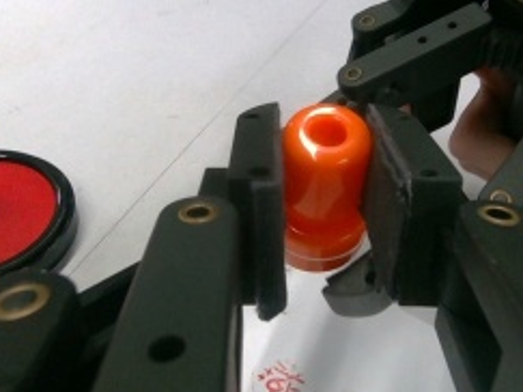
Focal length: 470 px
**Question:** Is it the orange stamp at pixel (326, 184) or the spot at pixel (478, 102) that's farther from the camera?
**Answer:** spot at pixel (478, 102)

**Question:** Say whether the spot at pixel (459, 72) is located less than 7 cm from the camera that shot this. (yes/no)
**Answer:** No

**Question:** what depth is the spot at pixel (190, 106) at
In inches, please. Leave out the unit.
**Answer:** 10.3

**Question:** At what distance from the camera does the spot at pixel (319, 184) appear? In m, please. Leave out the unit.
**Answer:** 0.100

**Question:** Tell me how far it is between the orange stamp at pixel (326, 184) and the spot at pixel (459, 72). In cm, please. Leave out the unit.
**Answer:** 8.0

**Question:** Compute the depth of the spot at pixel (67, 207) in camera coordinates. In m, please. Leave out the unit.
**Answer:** 0.193

